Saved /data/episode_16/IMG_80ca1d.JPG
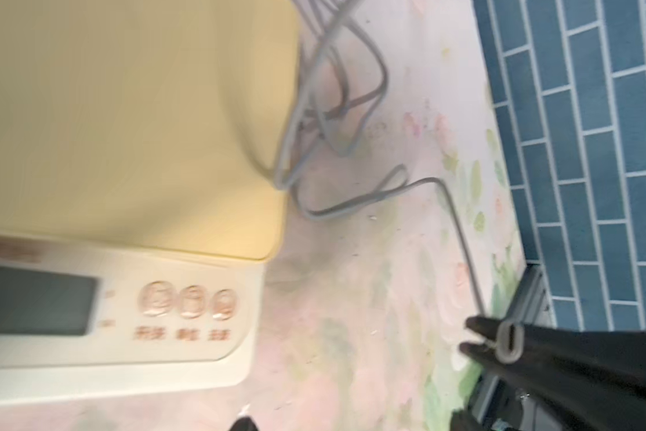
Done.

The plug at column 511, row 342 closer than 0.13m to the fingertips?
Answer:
yep
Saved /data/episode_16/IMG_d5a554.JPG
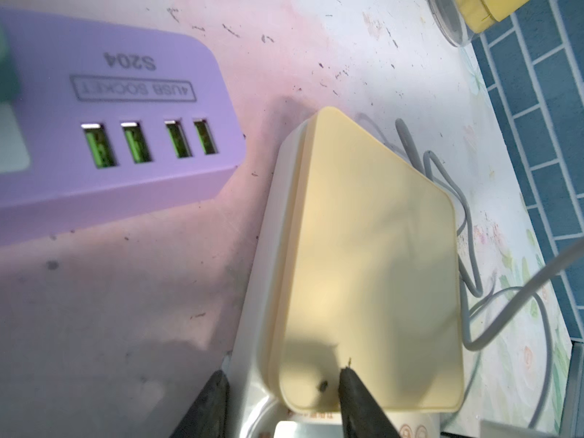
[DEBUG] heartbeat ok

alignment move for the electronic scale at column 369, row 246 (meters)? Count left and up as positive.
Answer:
[-0.043, 0.028]
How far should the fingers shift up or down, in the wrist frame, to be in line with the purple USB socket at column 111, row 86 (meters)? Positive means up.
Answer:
0.092
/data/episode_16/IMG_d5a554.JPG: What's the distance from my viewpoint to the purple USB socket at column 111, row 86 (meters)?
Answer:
0.074
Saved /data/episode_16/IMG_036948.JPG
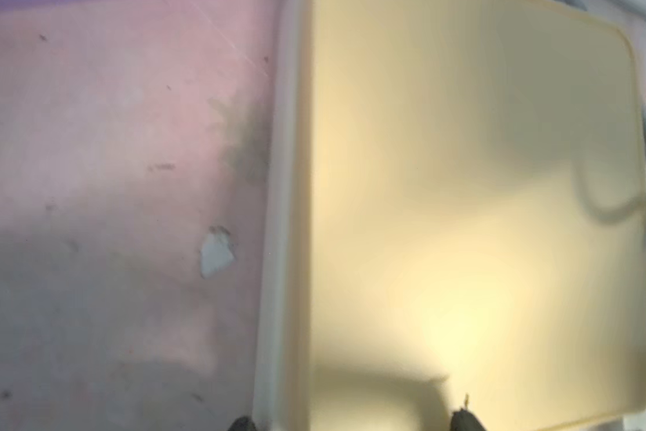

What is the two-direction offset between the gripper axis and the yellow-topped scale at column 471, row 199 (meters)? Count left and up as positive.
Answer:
[-0.033, 0.038]
